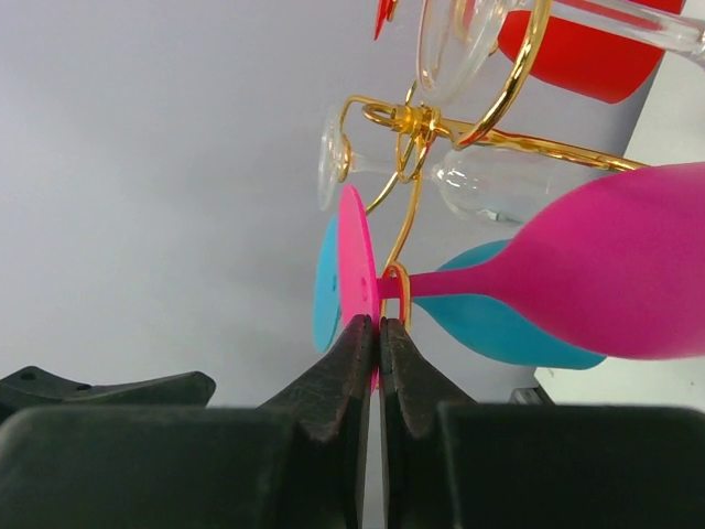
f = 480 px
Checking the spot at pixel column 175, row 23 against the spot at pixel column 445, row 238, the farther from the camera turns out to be the spot at pixel column 445, row 238.
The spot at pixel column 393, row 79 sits 46.9 cm from the camera.
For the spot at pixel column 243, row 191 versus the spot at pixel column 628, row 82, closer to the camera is the spot at pixel column 628, row 82.
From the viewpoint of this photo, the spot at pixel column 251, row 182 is 49.4 cm away.
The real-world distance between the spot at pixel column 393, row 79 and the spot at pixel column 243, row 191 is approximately 18.7 cm.
